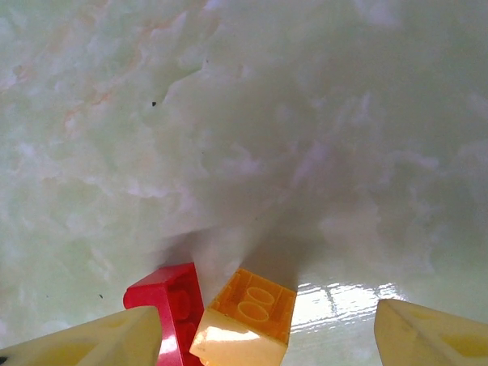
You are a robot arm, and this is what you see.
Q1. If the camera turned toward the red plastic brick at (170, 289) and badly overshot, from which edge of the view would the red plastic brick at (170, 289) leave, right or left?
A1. Right.

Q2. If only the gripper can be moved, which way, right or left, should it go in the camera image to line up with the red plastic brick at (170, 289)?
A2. Left.

